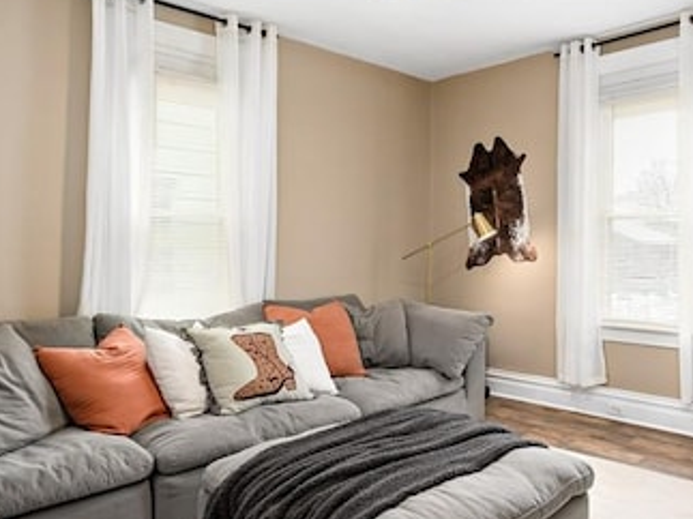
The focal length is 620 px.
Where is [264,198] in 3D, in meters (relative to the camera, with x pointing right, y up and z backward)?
(-0.53, 0.42, -4.23)

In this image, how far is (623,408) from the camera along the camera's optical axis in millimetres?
4226

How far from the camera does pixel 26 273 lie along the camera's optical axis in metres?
3.45

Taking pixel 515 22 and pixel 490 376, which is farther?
pixel 490 376

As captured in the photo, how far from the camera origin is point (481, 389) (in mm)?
4078

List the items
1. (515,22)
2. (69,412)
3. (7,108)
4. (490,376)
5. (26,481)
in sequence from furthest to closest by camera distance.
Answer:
(490,376), (515,22), (7,108), (69,412), (26,481)

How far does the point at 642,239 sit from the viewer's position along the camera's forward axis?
166 inches

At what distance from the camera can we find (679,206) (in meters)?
3.91

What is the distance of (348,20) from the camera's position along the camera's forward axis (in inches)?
162

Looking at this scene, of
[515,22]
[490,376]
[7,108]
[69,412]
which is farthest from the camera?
[490,376]

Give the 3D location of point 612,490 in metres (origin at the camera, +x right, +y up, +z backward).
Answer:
(1.35, -1.16, -3.02)

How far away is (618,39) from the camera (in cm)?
424

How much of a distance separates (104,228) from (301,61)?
6.38 feet

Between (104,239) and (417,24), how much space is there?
7.96ft

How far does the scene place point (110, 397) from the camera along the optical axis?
2835mm

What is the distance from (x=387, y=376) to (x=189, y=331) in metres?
1.22

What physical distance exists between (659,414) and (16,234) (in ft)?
13.4

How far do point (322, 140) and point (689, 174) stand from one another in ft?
8.48

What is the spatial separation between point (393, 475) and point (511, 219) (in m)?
3.17

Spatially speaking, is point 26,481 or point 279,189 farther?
point 279,189

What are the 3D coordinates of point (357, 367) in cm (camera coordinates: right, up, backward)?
(8, -67, -387)

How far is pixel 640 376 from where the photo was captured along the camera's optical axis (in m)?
4.18
